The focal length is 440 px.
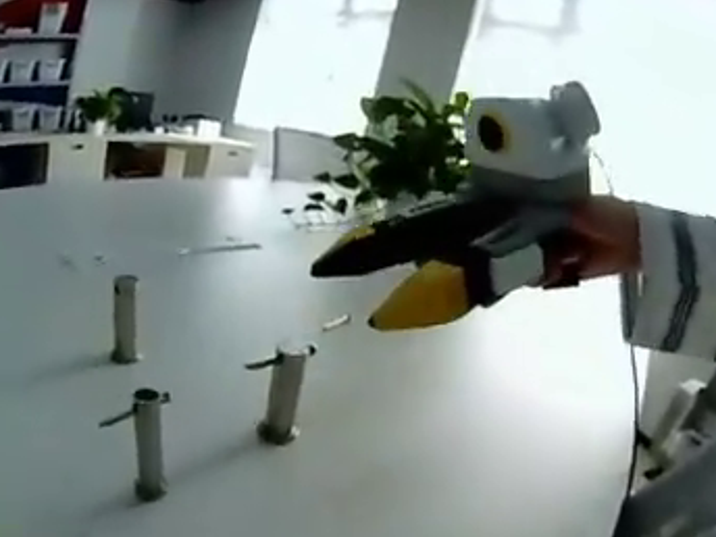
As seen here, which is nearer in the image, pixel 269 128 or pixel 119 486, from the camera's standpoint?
pixel 119 486

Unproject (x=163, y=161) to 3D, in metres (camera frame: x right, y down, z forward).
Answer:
(-1.646, -1.006, 3.517)

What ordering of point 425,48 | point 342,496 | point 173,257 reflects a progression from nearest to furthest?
1. point 342,496
2. point 173,257
3. point 425,48

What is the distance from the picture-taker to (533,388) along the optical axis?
1.443 ft

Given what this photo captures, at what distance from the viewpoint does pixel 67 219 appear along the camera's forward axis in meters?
0.612

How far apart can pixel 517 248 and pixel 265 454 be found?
19.3cm

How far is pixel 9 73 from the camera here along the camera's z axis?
326.9cm

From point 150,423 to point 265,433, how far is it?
0.337 feet

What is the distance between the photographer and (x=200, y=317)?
401 millimetres

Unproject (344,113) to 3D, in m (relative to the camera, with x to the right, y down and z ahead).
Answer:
(-0.086, -1.243, 3.360)

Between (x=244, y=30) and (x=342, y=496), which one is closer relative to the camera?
(x=342, y=496)

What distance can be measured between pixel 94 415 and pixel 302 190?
3.790 ft

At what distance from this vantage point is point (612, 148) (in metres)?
2.099

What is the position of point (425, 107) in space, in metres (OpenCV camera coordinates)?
(0.155, -0.371, 0.949)

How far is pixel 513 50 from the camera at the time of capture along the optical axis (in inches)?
94.98

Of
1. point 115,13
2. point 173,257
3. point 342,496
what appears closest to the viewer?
point 342,496

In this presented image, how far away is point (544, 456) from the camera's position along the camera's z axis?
32.2cm

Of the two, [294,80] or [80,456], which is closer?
[80,456]

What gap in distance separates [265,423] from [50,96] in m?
5.189

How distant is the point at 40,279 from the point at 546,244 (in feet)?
1.571

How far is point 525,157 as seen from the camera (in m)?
0.242

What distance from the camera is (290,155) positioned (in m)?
1.768

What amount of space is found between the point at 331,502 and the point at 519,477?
0.154m
